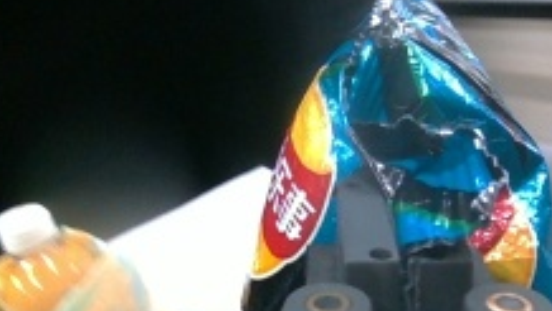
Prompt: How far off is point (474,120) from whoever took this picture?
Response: Estimated at 99 mm.

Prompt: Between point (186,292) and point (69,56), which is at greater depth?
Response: Point (69,56) is further.

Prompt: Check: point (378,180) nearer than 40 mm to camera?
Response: No.

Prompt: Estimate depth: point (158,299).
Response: That's 535 mm.

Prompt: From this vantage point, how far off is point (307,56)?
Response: About 1703 mm.

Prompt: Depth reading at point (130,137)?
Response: The camera is 1551 mm from point (130,137).

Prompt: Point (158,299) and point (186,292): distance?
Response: They're about 27 mm apart.

